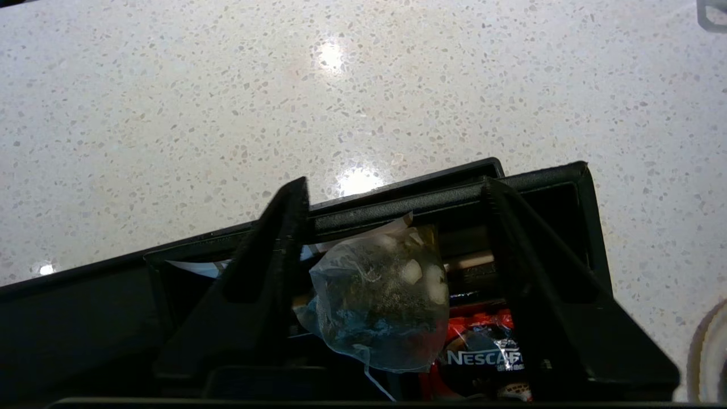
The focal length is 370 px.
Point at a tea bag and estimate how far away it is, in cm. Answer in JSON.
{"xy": [380, 301], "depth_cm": 11.4}
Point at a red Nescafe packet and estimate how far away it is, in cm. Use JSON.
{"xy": [483, 351], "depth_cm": 15.6}
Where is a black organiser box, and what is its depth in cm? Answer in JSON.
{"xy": [397, 209], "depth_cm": 12.8}
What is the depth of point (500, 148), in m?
0.24
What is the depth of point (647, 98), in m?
0.24
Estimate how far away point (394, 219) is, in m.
0.13
